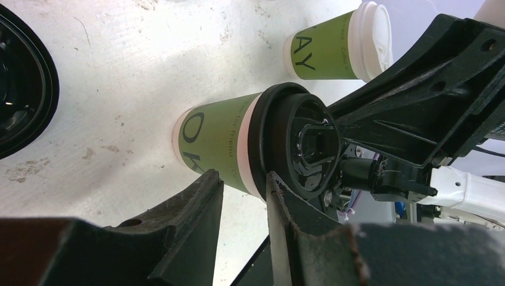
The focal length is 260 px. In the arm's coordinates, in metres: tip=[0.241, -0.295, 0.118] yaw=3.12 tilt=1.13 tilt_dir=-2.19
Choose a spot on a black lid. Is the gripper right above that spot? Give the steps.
Black lid: at (28, 75)
Spot straight below the gripper: (150, 162)
Offset right in the picture ≈ -0.081 m
Offset up in the picture ≈ 0.057 m
Picture right, in the arm's axes = (cos(yaw), sin(yaw)) = (cos(3.12), sin(3.12)) = (-1.000, 0.022)
Picture up, in the arm's axes = (-sin(yaw), cos(yaw)) = (-0.022, -1.000)
Move = offset right · picture right + offset up · picture up = -0.081 · (-1.000, 0.022) + 0.057 · (-0.022, -1.000) = (0.080, -0.059) m
New position = tip + move = (0.241, -0.295) + (0.080, -0.059) = (0.321, -0.354) m
Distance to move = √(0.080² + (-0.059)²) = 0.099 m
Lined up (within 0.02 m)? 0.099 ≥ 0.02, so no
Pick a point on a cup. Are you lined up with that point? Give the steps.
Cup: at (339, 50)
Spot straight below the gripper: (150, 162)
Offset right in the picture ≈ 0.179 m
Offset up in the picture ≈ 0.120 m
Picture right, in the arm's axes = (cos(yaw), sin(yaw)) = (cos(3.12), sin(3.12)) = (-1.000, 0.022)
Picture up, in the arm's axes = (-sin(yaw), cos(yaw)) = (-0.022, -1.000)
Move = offset right · picture right + offset up · picture up = 0.179 · (-1.000, 0.022) + 0.120 · (-0.022, -1.000) = (-0.182, -0.116) m
New position = tip + move = (0.241, -0.295) + (-0.182, -0.116) = (0.059, -0.411) m
Distance to move = √((-0.182)² + (-0.116)²) = 0.216 m
Lined up (within 0.02 m)? 0.216 ≥ 0.02, so no
